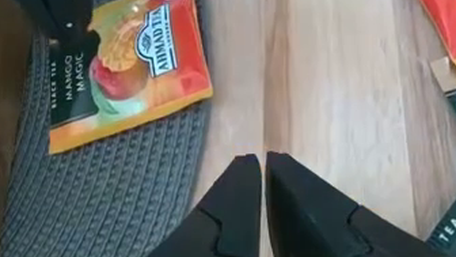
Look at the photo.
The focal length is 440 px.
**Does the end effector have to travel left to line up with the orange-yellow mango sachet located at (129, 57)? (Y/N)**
Y.

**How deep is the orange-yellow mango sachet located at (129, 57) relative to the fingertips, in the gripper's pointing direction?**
8.2 cm.

